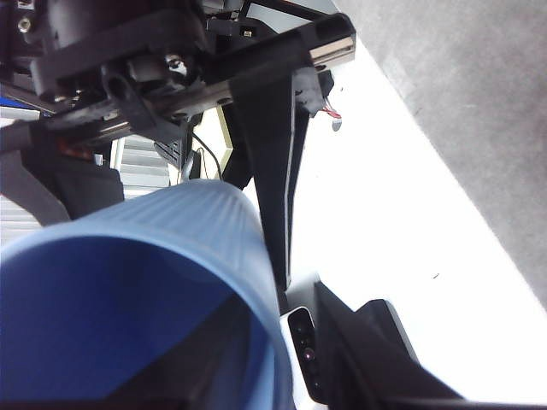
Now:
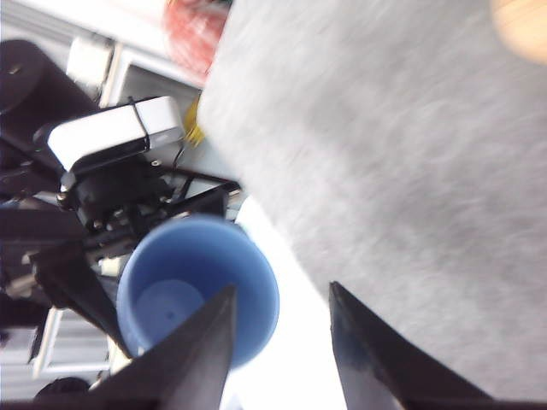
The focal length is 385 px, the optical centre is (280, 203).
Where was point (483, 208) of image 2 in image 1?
out of view
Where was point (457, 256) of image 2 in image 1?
out of view
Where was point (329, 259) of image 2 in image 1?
[475, 117]
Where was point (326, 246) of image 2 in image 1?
[472, 97]
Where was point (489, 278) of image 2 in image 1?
out of view
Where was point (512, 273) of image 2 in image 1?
out of view
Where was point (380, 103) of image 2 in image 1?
out of view
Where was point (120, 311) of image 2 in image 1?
moved
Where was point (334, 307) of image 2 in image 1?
on the gripper
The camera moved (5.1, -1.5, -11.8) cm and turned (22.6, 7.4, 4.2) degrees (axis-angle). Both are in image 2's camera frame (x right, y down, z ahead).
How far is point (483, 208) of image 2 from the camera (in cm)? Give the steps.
Match in image 1: out of view, so can't triangulate
Depth ≈ 29.4 cm
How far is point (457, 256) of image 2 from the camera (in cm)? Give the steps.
Match in image 1: out of view, so can't triangulate
Depth ≈ 30.4 cm
